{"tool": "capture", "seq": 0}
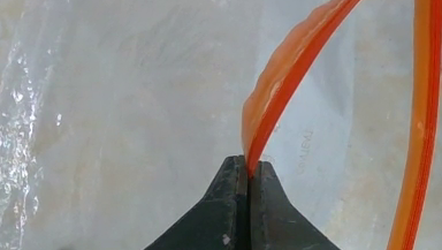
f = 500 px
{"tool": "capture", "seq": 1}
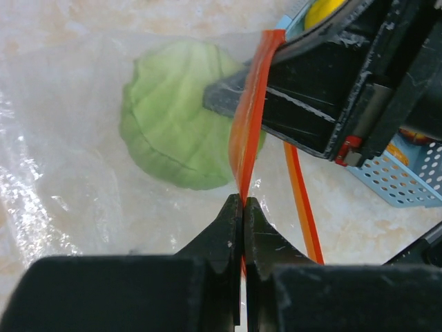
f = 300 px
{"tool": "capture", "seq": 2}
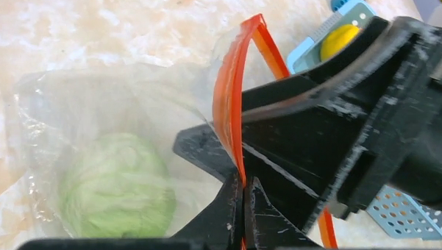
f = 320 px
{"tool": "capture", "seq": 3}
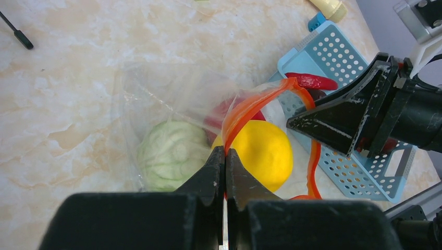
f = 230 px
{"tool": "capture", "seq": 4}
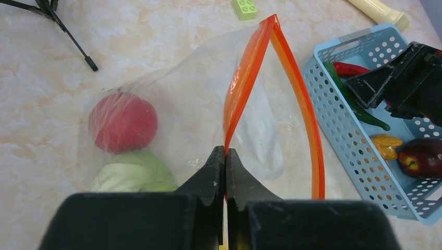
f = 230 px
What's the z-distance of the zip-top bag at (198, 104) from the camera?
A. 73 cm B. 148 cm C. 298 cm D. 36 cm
D.
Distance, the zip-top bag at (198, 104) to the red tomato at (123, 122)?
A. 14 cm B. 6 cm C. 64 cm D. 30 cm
A.
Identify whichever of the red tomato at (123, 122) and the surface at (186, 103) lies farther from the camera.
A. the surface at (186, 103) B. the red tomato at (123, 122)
A.
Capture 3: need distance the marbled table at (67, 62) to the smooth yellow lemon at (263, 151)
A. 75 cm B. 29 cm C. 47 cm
B.
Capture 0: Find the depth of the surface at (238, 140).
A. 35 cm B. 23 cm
A.
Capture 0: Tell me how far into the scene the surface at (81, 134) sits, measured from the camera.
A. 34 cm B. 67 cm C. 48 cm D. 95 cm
A.
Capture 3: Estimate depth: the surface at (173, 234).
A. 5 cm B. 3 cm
B.
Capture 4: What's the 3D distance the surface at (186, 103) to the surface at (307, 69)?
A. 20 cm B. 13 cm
A.
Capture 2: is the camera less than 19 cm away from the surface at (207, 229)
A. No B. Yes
B.
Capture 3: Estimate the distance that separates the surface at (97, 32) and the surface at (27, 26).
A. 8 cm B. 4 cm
A.
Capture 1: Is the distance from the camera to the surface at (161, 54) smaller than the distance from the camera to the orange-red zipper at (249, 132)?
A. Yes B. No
B.
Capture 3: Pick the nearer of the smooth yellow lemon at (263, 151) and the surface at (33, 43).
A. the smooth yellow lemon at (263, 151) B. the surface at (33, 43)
A.
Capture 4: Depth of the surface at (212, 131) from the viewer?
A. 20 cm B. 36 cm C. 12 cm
B.
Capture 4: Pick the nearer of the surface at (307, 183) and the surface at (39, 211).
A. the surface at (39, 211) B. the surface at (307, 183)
A.
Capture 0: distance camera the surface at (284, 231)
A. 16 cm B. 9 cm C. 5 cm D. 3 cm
B.
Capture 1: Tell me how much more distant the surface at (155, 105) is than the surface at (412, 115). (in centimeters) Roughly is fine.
4 cm
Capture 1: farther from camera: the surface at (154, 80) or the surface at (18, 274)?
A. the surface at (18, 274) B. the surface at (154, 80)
A.
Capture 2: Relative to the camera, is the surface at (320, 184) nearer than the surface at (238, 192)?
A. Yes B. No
B.
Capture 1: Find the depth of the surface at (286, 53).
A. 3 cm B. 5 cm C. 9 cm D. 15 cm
D.
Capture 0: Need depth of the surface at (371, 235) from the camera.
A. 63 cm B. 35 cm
B.
